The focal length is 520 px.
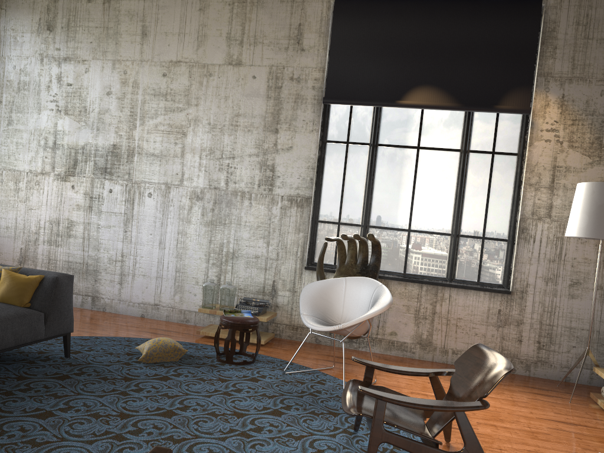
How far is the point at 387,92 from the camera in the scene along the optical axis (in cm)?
645

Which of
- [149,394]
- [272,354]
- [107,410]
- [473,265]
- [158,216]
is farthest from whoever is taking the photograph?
[158,216]

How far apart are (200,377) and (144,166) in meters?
3.52

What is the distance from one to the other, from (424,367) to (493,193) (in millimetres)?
2250

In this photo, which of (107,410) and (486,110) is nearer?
(107,410)

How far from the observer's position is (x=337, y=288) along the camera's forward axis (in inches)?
217

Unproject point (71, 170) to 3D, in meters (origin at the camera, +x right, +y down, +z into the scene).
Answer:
(-3.29, -1.03, 7.44)

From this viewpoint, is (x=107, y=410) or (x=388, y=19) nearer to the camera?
(x=107, y=410)

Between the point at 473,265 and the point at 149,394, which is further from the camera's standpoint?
the point at 473,265

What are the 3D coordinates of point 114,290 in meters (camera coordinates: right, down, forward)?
(-2.63, 0.66, 7.33)

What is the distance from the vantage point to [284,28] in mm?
6743

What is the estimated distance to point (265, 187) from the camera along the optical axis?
22.4 feet

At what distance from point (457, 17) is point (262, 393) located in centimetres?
487

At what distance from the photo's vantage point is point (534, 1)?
606cm

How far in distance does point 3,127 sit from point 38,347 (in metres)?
4.03

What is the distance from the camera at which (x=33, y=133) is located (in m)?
7.56

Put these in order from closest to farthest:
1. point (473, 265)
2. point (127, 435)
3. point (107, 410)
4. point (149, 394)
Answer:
point (127, 435)
point (107, 410)
point (149, 394)
point (473, 265)

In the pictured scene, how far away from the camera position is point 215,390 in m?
4.55

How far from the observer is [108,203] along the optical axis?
24.0ft

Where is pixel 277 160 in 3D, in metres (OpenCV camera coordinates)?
(-0.32, -1.07, 6.79)

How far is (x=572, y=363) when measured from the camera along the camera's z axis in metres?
6.08

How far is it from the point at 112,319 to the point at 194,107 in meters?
3.04

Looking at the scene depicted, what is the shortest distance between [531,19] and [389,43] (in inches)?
64.4
